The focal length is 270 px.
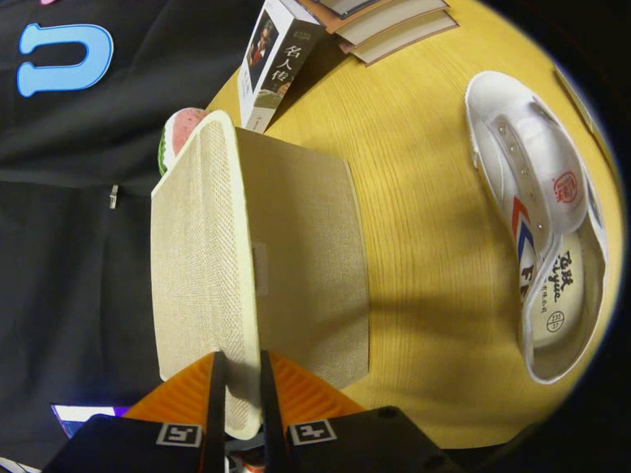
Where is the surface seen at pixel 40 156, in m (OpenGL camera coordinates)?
(-0.957, 0.368, -0.530)

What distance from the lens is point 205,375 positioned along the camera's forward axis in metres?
0.104

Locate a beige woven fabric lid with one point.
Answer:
(203, 251)

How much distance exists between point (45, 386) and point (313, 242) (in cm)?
130.5

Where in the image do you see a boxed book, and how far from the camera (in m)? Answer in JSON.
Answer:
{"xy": [276, 61], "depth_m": 0.260}

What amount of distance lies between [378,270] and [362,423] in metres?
0.225

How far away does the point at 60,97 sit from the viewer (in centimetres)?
39.6

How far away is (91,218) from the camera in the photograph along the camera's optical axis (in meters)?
0.776

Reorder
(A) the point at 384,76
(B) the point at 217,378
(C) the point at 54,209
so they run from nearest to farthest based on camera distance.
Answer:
(B) the point at 217,378, (A) the point at 384,76, (C) the point at 54,209

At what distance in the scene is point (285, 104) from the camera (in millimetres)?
403

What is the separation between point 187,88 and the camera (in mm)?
598

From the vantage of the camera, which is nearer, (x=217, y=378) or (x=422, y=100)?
(x=217, y=378)

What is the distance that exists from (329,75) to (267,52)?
0.099m

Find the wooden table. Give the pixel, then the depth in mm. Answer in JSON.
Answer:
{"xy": [414, 187], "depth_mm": 258}

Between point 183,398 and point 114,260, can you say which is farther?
point 114,260

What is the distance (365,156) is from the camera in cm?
30.0

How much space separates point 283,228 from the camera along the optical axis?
0.190 meters

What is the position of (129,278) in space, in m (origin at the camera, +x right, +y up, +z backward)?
(-0.713, -0.191, -0.842)

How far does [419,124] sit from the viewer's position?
0.247 meters

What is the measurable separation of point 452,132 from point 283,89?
0.236 meters

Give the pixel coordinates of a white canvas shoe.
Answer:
(544, 219)

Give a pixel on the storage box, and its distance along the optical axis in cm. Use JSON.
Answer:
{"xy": [309, 268], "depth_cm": 20.5}
